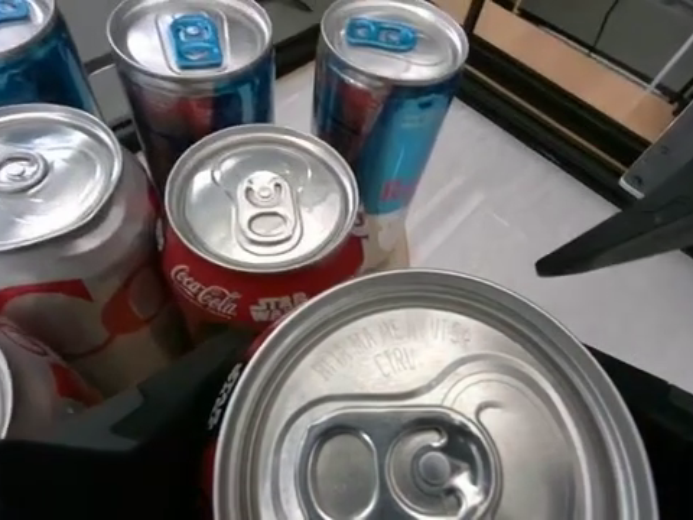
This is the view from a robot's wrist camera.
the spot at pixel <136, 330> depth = 15.1 centimetres
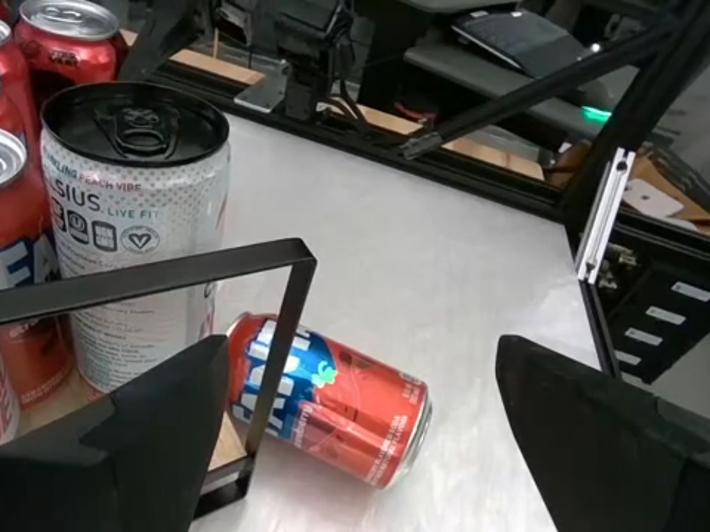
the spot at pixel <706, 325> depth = 64.1 centimetres
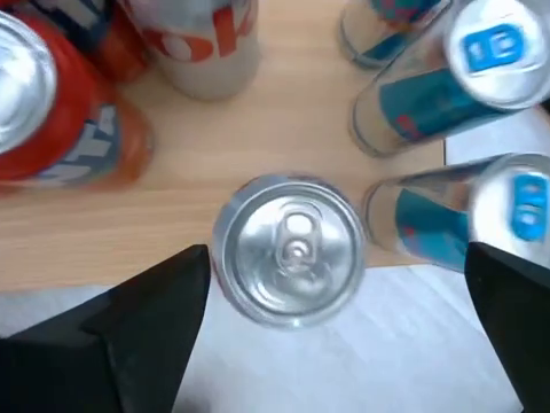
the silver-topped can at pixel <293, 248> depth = 12.8 centimetres
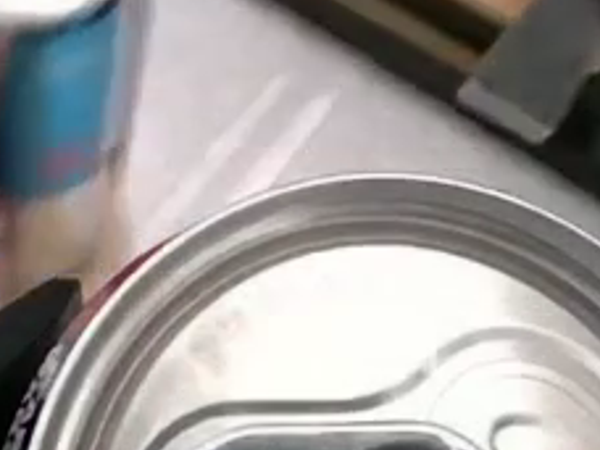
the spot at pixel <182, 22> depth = 44.3 centimetres
